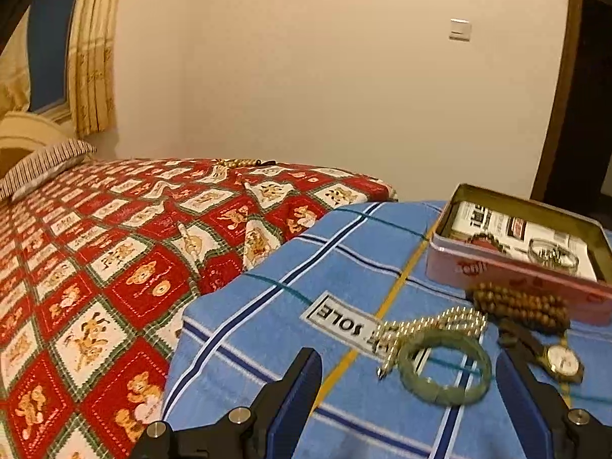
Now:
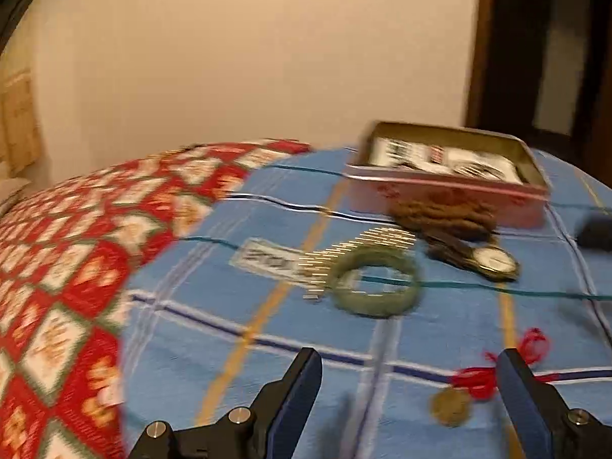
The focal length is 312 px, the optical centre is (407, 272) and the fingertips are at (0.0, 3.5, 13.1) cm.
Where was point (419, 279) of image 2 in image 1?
[488, 372]
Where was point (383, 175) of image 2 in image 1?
[467, 251]
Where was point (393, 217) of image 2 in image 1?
[470, 297]
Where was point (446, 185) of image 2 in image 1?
[526, 272]
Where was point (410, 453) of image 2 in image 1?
out of view
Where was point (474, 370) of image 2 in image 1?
out of view
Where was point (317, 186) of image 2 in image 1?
[396, 245]
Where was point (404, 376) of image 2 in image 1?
out of view
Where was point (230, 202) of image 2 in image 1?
[304, 244]
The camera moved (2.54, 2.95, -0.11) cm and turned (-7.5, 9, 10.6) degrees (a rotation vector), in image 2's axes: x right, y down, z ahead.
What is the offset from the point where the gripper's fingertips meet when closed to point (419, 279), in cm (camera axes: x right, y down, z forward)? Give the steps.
Same point in image 1: (488, 372)
Lens distortion: too large to triangulate
Depth by eye ~ 21.9 cm
Right of the camera = (x - centre x) * depth / focal length = (419 - 407) * 21.9 / 312 = 0.8 cm
Down from the camera = (y - centre y) * depth / focal length = (279 - 272) * 21.9 / 312 = 0.5 cm
From the fingertips = (right, down, depth) - fingertips = (0.8, 0.5, 21.9) - (0.0, 3.5, 13.1) = (0.8, -3.0, 8.8) cm
Would the fingertips close on that exact spot? no
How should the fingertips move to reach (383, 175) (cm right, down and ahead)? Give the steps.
Same point in image 1: (467, 251)
Lens distortion: too large to triangulate
Depth by eye ~ 27.7 cm
Right of the camera ~ -2.2 cm
Down from the camera ~ -8.9 cm
From the fingertips = (right, down, depth) - fingertips = (-2.2, -8.9, 27.7) - (0.0, 3.5, 13.1) = (-2.2, -12.4, 14.6) cm
Would the fingertips close on that exact spot? no
